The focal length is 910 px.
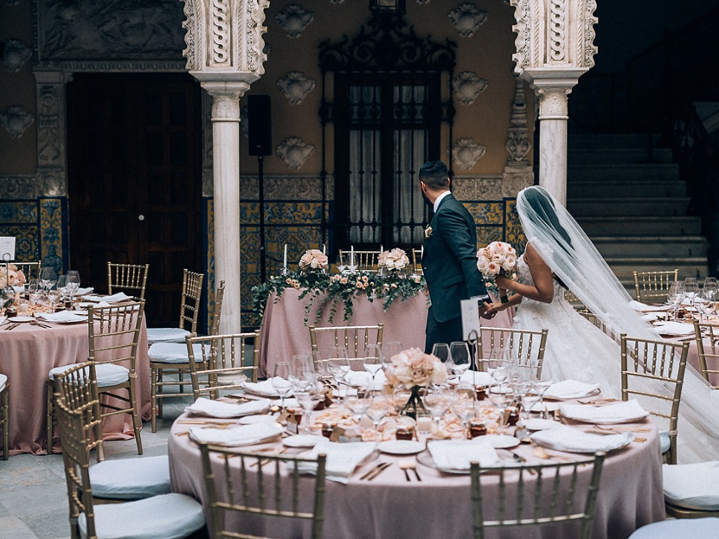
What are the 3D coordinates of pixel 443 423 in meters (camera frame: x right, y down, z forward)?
(0.31, 0.57, 3.38)

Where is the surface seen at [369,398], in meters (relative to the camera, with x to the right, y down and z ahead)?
(0.04, 0.50, 3.55)

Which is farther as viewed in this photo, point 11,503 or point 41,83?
point 41,83

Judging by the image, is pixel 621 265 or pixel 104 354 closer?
pixel 104 354

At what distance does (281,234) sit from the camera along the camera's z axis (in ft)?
33.4

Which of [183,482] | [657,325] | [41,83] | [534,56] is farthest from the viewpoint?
[41,83]

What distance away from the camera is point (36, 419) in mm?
5827

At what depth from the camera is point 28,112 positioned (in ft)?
33.2

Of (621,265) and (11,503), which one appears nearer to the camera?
(11,503)

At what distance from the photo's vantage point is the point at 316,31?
10061 mm

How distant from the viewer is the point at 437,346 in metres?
3.78

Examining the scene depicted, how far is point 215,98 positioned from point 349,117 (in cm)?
286

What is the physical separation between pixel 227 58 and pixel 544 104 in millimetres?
2643

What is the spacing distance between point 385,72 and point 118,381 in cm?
547

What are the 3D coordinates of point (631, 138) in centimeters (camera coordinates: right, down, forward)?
(377, -181, 1249)

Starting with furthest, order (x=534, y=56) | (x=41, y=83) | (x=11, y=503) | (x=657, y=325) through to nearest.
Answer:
(x=41, y=83)
(x=534, y=56)
(x=657, y=325)
(x=11, y=503)

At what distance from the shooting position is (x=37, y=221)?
10.1 m

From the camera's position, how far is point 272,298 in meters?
7.20

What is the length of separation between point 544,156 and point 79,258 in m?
5.53

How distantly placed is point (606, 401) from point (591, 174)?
27.1 ft

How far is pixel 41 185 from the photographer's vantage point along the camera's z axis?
1012 cm

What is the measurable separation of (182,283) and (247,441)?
7.21 metres

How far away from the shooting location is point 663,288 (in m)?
8.82
